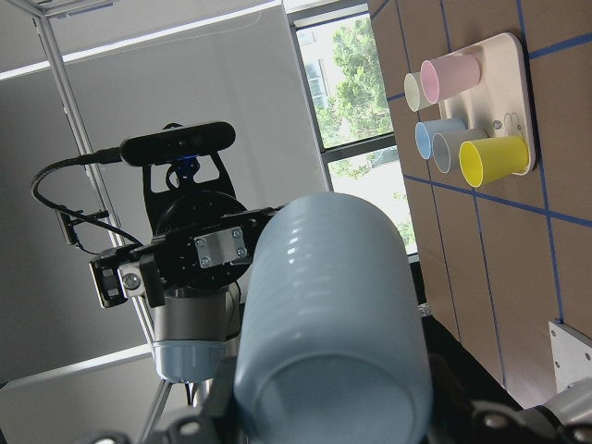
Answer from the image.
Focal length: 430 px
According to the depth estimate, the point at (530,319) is 81 centimeters from the camera.
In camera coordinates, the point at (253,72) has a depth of 197 centimeters.
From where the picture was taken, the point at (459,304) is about 118 centimeters away.
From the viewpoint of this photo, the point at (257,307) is 13 centimeters away.
